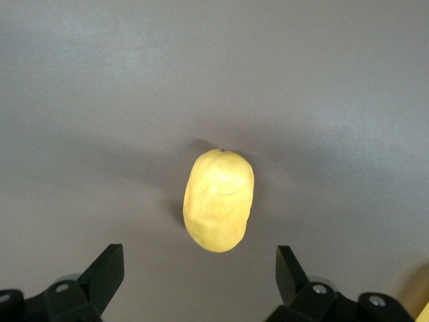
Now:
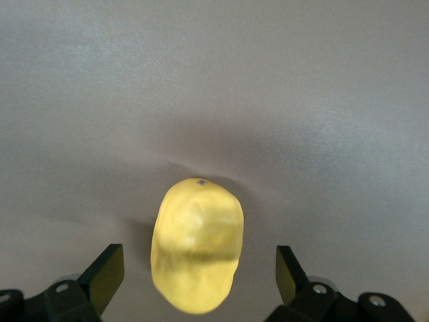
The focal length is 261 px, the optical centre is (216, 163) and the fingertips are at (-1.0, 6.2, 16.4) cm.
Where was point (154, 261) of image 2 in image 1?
[187, 207]
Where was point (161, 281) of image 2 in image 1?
[191, 223]
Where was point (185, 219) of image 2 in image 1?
[210, 175]
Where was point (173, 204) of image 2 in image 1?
[202, 165]
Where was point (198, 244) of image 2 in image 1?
[220, 193]
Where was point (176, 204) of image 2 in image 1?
[204, 165]
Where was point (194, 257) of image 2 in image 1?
[217, 205]
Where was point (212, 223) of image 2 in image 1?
[231, 178]
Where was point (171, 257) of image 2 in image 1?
[200, 203]
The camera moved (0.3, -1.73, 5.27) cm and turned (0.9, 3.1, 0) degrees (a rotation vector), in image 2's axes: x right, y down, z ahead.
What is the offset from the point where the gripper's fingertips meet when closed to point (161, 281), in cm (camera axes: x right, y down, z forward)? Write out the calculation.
In image 1: (191, 223)
Lens distortion: small
With the camera's turn undone = (191, 223) rotated by (-0.9, -3.1, 0) degrees = (177, 228)
Parallax in y = 228 - 281 = -53 px
Pixels from centre = 228 - 163 = 65 px
Depth = (focal length * move down - pixels from centre * move ahead) / parallax = (261 * (-1.73) - 65 * 5.27) / (-53) = (-451.53 - 342.55) / (-53) = -794.08 / (-53) = 15.0 cm
Right of the camera = (x - centre x) * depth / focal length = (161 - 216) * 15.0 / 261 = -3.2 cm
Down from the camera = (y - centre y) * depth / focal length = (281 - 163) * 15.0 / 261 = 6.8 cm
Offset = (right, down, depth) - fingertips = (-3.2, 6.8, 15.0) - (-1.0, 6.2, 16.4) = (-2.2, 0.6, -1.4) cm
If I closed now, would that point be between the fingertips? maybe
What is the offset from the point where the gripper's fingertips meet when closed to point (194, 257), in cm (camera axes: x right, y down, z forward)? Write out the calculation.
In image 1: (217, 205)
Lens distortion: small
With the camera's turn undone = (217, 205) rotated by (-0.9, -3.1, 0) degrees = (203, 209)
Parallax in y = 209 - 257 = -48 px
Pixels from centre = 209 - 163 = 46 px
Depth = (focal length * move down - pixels from centre * move ahead) / parallax = (261 * (-1.73) - 46 * 5.27) / (-48) = (-451.53 - 242.42) / (-48) = -693.95 / (-48) = 14.5 cm
Right of the camera = (x - centre x) * depth / focal length = (194 - 216) * 14.5 / 261 = -1.2 cm
Down from the camera = (y - centre y) * depth / focal length = (257 - 163) * 14.5 / 261 = 5.2 cm
Offset = (right, down, depth) - fingertips = (-1.2, 5.2, 14.5) - (-1.0, 6.2, 16.4) = (-0.2, -1.0, -1.9) cm
If I closed now, would that point be between the fingertips? maybe
